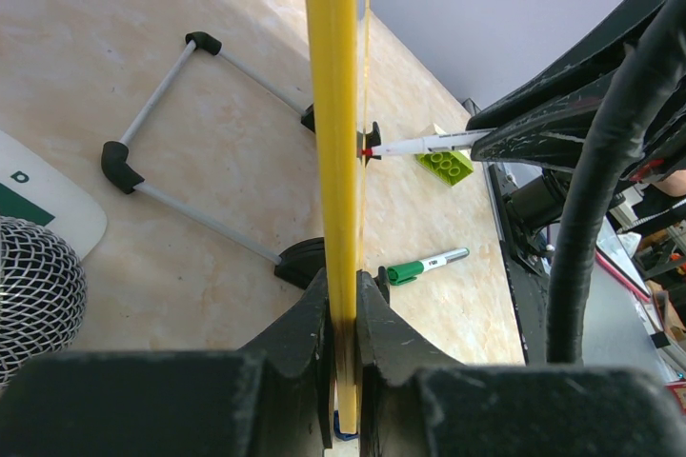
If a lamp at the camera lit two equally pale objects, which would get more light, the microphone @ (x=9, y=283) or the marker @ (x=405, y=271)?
The microphone

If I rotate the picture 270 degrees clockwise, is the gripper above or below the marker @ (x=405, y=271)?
Below

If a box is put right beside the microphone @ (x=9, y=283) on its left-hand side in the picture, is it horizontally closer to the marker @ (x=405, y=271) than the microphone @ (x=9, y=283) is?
No

